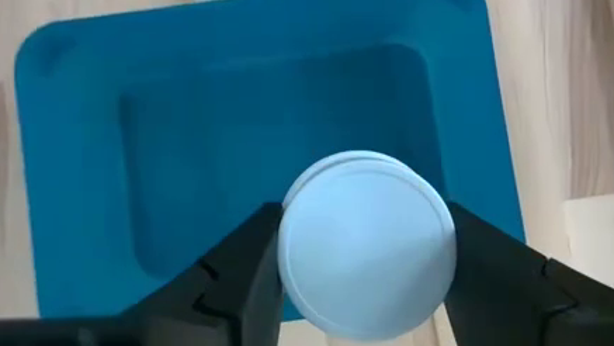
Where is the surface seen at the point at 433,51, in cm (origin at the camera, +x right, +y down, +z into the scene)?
(6.6, -6.4, 23.3)

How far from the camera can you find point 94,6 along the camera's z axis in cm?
25.1

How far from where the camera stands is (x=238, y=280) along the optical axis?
0.071 metres

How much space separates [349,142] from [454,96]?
60mm

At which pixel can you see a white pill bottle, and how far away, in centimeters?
(368, 248), 9.2 centimeters

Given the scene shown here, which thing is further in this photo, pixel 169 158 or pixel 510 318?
pixel 169 158

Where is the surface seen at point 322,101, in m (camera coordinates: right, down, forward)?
(0.009, -0.038, 0.245)

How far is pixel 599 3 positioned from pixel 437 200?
22.3 centimetres

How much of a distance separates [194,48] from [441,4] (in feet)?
0.386

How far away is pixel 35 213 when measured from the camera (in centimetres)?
18.3

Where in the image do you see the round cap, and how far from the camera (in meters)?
(299, 249), 0.091 meters

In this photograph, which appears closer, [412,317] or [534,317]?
[534,317]

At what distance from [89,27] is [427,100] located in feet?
0.541

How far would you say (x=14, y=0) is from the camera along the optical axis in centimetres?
25.3

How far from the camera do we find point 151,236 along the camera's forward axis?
248mm

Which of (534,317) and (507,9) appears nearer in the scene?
(534,317)

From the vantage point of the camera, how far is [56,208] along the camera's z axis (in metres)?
0.194

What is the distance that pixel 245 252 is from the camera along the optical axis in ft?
0.264

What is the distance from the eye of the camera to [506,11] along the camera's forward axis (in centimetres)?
24.0
